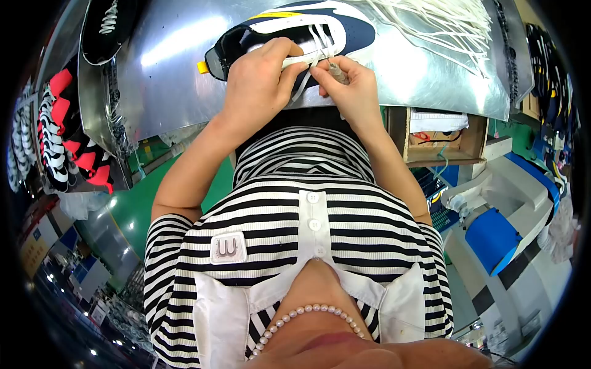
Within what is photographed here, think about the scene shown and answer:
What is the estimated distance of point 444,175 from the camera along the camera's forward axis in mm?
628

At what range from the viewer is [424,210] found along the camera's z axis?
27.4 centimetres

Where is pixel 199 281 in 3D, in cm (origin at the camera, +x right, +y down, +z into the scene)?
(-9.4, 10.1, 14.4)

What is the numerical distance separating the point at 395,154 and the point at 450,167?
608mm

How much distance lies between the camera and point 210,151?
8.54 inches

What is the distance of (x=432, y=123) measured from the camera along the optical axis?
376mm

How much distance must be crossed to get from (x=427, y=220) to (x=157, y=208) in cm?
46.3

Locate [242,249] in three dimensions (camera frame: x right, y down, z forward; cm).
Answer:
(-5.1, 6.8, 16.3)

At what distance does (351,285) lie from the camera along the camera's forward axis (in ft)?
0.483

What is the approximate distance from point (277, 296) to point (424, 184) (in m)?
1.191

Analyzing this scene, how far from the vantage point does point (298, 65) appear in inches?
8.09

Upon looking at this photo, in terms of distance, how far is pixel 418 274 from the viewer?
139 mm

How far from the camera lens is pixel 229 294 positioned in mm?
130

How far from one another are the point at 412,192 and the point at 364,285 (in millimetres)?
187

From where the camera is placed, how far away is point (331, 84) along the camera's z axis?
0.214 m

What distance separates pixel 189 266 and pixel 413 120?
515 millimetres

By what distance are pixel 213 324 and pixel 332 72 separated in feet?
0.995

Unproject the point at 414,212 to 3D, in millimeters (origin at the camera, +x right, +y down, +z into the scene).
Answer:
(194, 58, 266)
